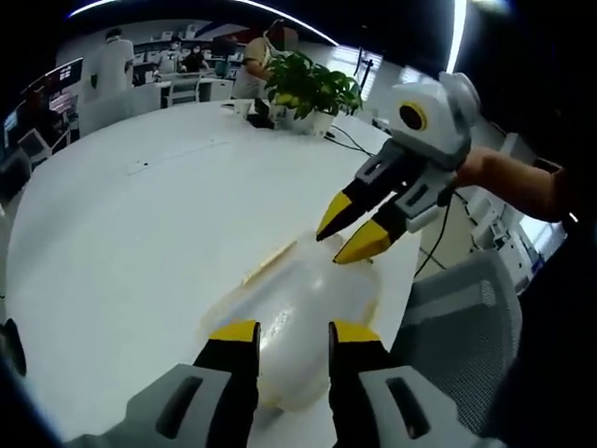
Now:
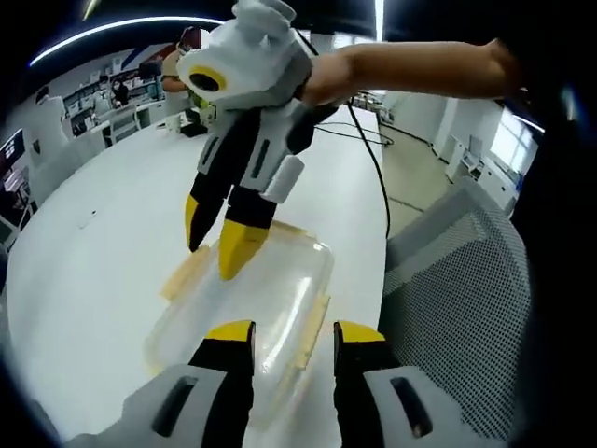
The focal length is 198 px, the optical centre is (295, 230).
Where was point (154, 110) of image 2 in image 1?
[217, 87]
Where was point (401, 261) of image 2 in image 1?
[420, 304]
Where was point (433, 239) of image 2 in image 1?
[450, 293]
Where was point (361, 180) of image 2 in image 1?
hidden
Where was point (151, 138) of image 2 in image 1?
[215, 114]
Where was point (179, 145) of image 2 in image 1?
[242, 130]
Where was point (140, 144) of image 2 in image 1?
[203, 115]
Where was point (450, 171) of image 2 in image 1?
[476, 233]
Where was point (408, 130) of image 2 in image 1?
hidden
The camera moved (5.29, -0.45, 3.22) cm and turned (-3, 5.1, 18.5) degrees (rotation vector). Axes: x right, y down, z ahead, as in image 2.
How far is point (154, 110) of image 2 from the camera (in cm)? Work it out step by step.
Match in image 1: (217, 87)
Lens distortion: too large to triangulate
Depth ≈ 201.5 cm
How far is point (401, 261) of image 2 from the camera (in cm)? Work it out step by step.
Match in image 1: (420, 304)
Lens distortion: too large to triangulate
Depth ≈ 27.2 cm
